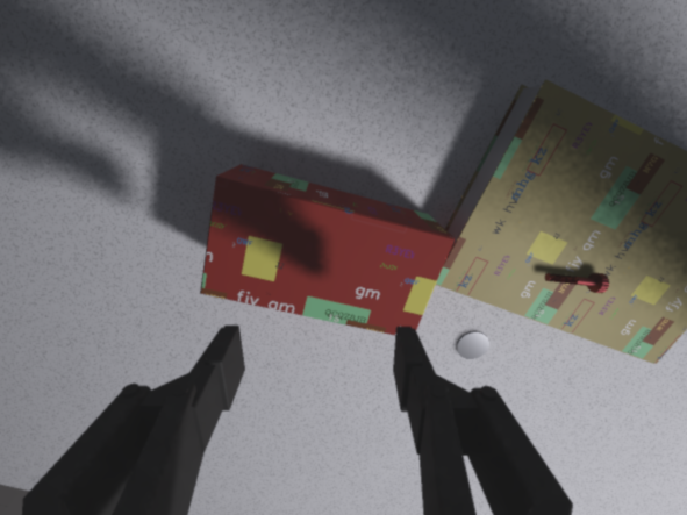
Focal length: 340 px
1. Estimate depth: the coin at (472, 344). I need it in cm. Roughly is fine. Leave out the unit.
25
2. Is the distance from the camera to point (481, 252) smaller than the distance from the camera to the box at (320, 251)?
No
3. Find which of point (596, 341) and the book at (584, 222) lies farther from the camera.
point (596, 341)
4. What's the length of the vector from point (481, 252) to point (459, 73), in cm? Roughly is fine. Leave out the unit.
10
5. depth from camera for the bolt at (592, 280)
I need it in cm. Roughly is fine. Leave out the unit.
20
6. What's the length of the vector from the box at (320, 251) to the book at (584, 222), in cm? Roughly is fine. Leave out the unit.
15
